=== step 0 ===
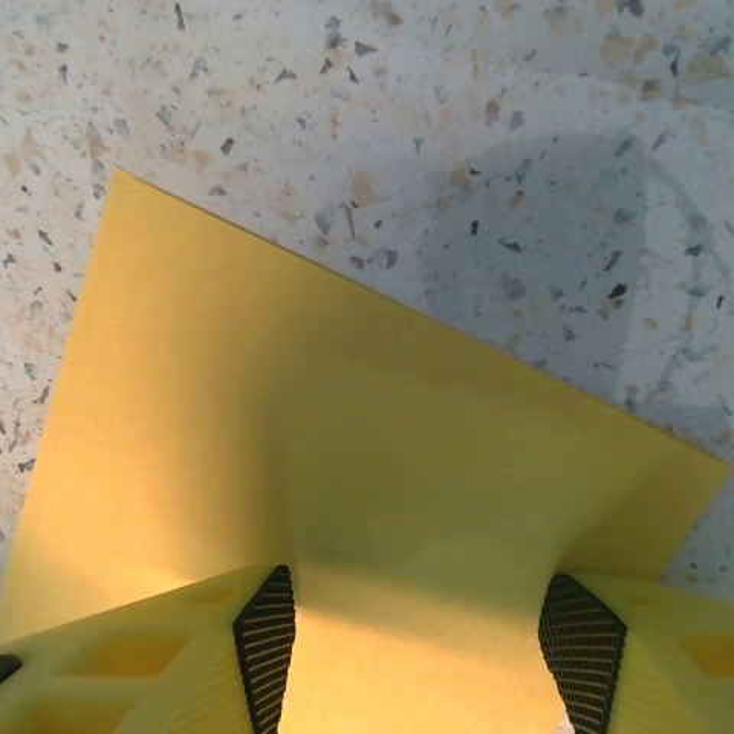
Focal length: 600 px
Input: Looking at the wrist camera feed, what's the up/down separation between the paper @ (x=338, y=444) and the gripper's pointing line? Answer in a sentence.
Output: The up/down offset of the paper @ (x=338, y=444) from the tool axis, in the tool frame, is 2.3 centimetres up.
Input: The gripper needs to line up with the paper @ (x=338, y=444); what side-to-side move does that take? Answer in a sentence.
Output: The horizontal offset in the image from the tool tip to the paper @ (x=338, y=444) is 1.3 centimetres to the left.
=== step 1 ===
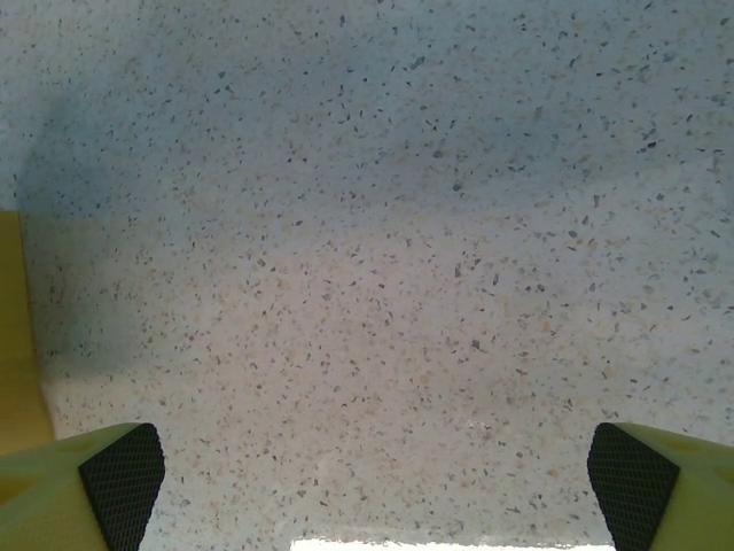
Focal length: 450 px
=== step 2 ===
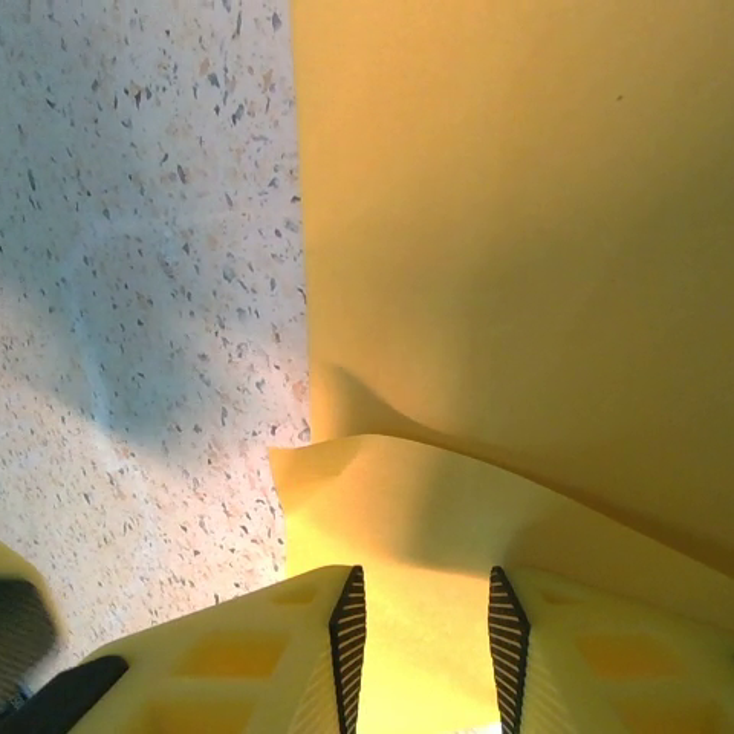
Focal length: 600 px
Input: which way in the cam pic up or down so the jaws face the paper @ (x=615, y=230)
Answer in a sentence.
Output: In my own camera frame, to point at the paper @ (x=615, y=230) I have to go up.
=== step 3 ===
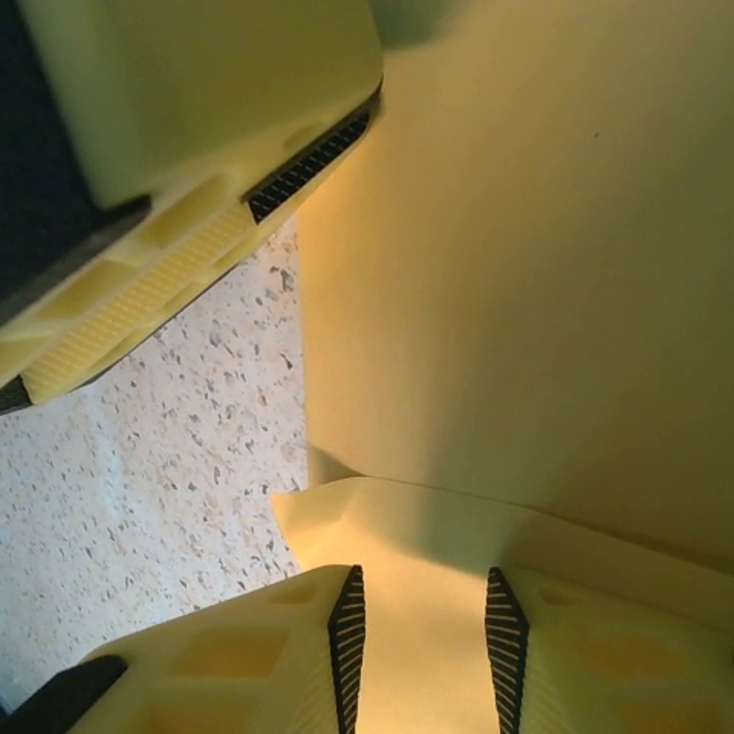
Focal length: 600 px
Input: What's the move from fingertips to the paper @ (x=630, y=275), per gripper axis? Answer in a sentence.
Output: To bring the fingertips to the paper @ (x=630, y=275), the gripper must move 2.3 centimetres to the right, 5.2 centimetres up and 0.2 centimetres back.
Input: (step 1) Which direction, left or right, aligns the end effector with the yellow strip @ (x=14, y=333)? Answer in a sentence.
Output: To reach the yellow strip @ (x=14, y=333), the hand has to go left.
